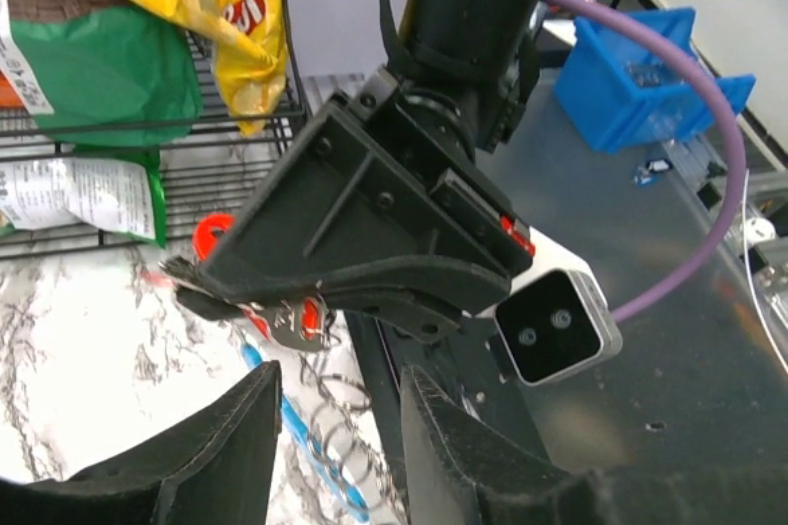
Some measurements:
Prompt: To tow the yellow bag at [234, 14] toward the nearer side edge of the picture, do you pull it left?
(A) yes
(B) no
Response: A

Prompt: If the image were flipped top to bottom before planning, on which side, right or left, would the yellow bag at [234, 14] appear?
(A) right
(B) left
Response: B

